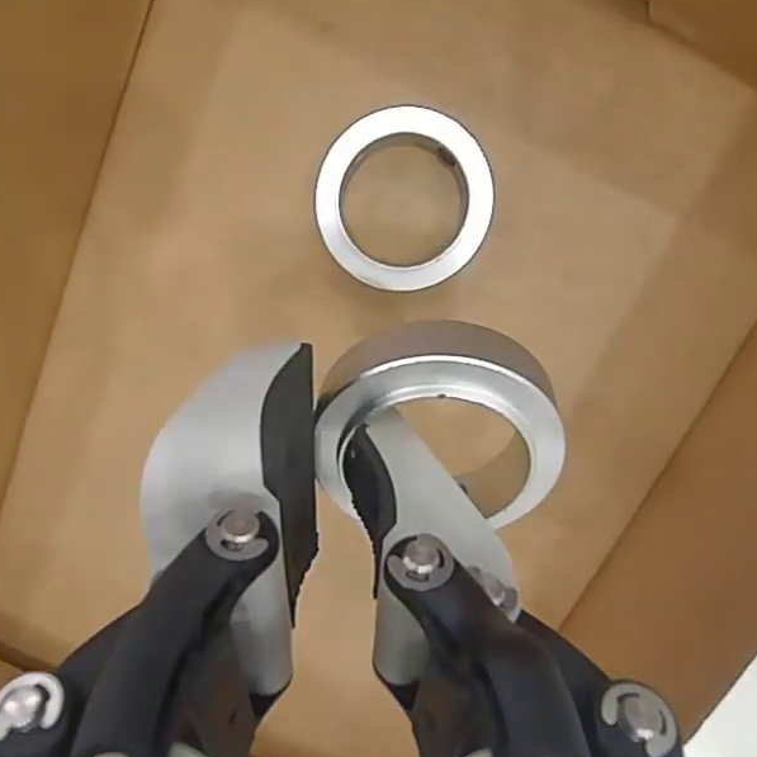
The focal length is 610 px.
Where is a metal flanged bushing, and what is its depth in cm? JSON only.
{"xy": [408, 124], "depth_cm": 16.2}
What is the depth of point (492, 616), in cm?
7.8
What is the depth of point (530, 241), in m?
0.178
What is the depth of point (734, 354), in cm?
18.0
